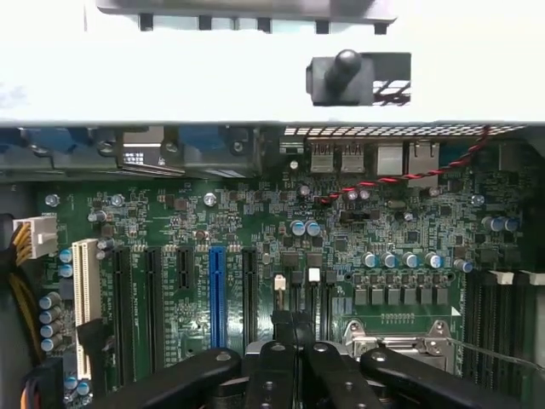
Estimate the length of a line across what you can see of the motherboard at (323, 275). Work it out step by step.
Real size: about 31.8 cm
Edges: (44, 286), (530, 267)
Size in pixels = sqrt((530 - 44)^2 + (286 - 267)^2) = 486 px
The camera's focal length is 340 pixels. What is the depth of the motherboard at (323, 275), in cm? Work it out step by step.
Distance from the camera = focal length * real size / size in pixels = 340 * 31.8 / 486 = 22.2 cm
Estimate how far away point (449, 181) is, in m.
0.214
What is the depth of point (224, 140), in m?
0.098
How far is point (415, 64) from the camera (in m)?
0.061
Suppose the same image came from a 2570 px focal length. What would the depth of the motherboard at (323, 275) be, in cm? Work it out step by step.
Distance from the camera = focal length * real size / size in pixels = 2570 * 31.8 / 486 = 168.2 cm
